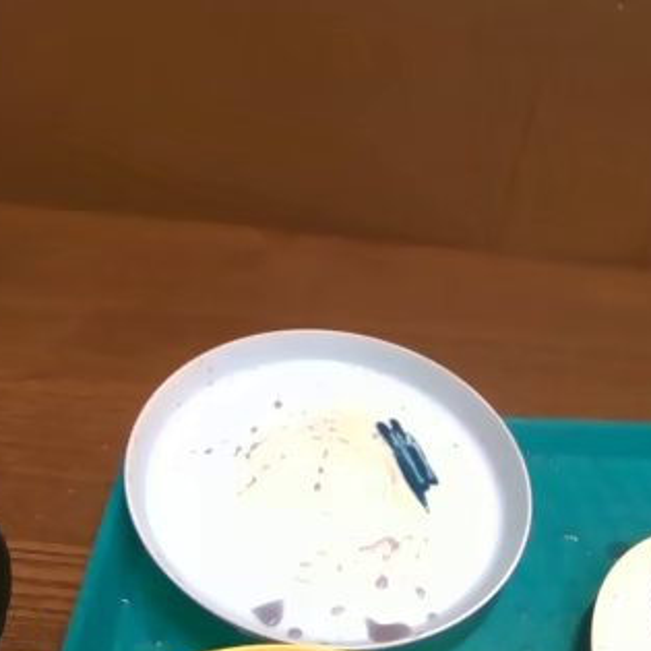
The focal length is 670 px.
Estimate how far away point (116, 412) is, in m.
0.371
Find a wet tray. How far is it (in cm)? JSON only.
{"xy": [629, 480], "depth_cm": 36.1}
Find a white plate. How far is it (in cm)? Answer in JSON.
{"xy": [284, 523], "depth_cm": 30.3}
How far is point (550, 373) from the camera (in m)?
0.451
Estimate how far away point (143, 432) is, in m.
0.312
